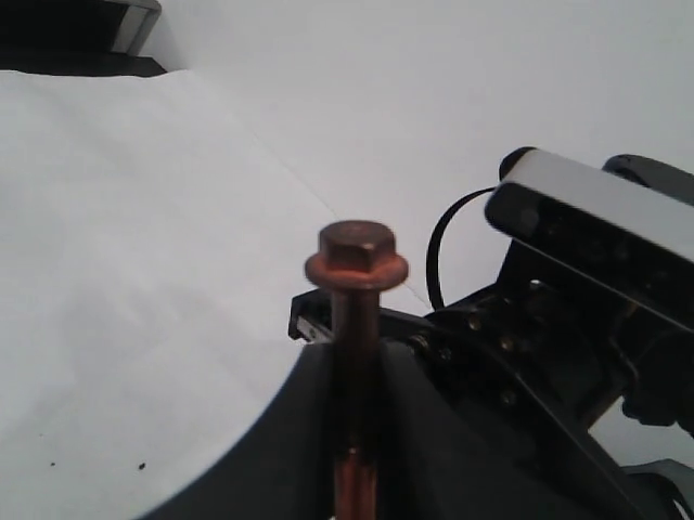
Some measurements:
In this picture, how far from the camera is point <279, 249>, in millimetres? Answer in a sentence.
The camera is separated from point <279, 249> by 604 mm.

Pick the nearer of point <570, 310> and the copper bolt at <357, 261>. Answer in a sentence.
Of point <570, 310> and the copper bolt at <357, 261>, the lower depth value goes to the copper bolt at <357, 261>.

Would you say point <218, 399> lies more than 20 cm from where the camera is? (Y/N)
Y.

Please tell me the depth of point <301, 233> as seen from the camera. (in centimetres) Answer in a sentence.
From the viewpoint of this photo, point <301, 233> is 66.2 cm away.

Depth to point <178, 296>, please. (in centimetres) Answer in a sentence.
Point <178, 296> sits 45.1 cm from the camera.

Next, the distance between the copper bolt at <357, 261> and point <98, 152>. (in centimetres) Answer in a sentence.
The copper bolt at <357, 261> and point <98, 152> are 49.4 cm apart.

